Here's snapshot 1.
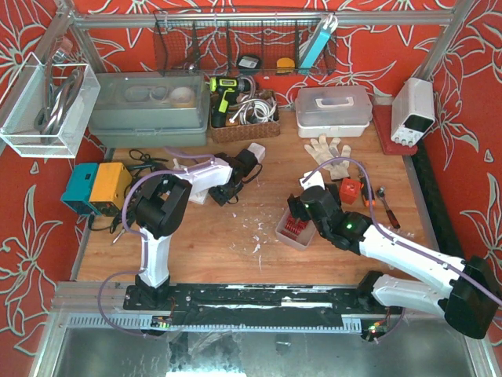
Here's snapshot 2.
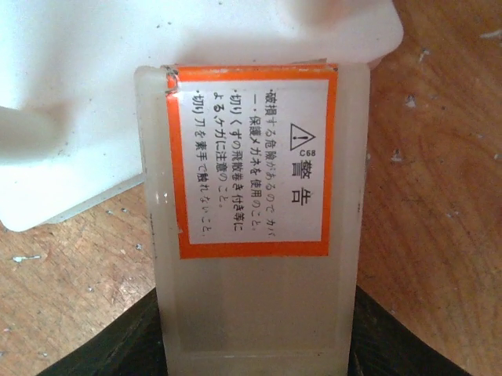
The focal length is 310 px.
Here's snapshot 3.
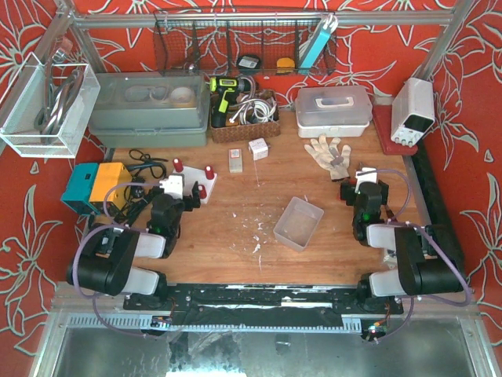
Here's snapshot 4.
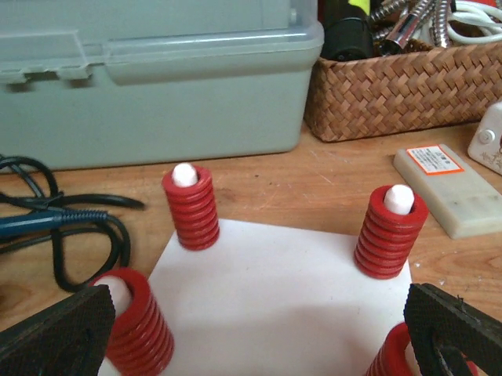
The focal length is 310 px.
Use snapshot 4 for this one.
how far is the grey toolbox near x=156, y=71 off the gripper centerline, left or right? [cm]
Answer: I'd say 8 cm left.
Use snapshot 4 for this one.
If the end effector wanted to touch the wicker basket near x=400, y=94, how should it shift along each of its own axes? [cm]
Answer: 14 cm right, 3 cm up and 24 cm forward, relative to the hand.
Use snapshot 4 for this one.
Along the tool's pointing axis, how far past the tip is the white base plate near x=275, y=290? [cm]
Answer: Roughly 7 cm ahead of the tips.
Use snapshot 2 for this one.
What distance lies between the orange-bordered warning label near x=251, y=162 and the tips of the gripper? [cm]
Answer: Around 5 cm, I'd say.
